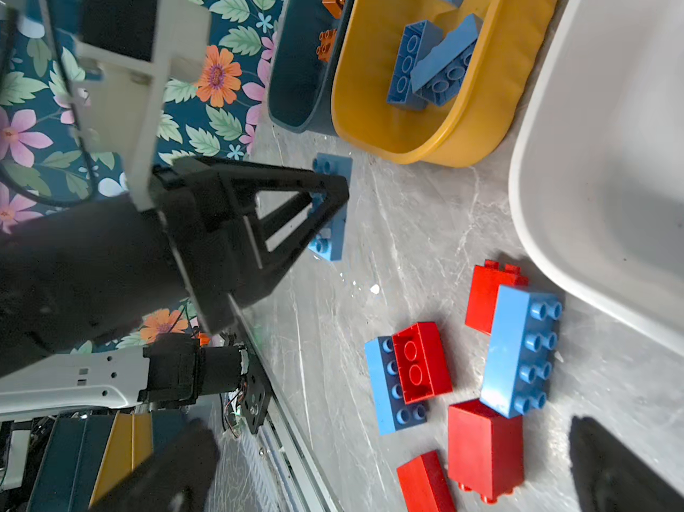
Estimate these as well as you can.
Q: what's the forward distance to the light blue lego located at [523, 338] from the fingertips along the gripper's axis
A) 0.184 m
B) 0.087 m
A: B
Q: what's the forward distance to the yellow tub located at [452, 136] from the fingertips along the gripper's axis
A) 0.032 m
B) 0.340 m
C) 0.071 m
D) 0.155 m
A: D
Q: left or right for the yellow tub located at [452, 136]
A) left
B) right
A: B
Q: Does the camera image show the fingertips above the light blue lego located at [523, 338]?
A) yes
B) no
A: B
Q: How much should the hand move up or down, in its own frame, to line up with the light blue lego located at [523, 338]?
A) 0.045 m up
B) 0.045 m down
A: B
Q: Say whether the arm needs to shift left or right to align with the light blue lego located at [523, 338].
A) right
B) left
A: A
